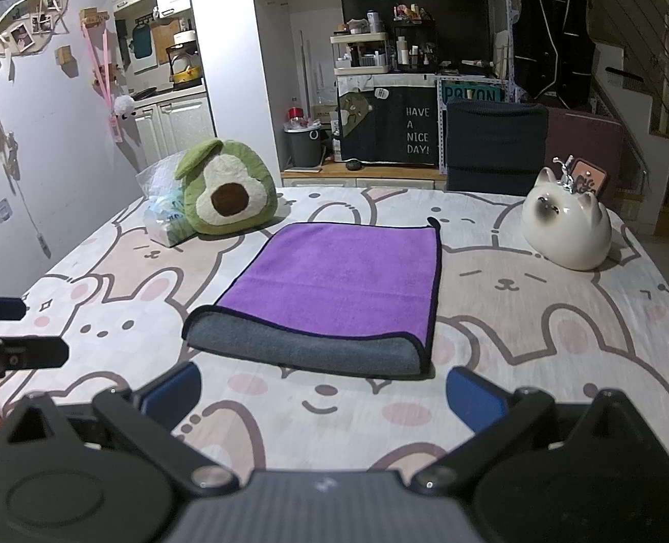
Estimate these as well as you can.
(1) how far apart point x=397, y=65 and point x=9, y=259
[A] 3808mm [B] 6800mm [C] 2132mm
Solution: C
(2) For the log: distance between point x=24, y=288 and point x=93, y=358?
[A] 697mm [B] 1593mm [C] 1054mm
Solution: A
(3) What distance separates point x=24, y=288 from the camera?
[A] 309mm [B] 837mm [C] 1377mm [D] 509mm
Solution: B
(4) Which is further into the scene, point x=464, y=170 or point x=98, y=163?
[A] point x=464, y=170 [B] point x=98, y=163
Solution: A
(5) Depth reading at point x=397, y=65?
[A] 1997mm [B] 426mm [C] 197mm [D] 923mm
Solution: A
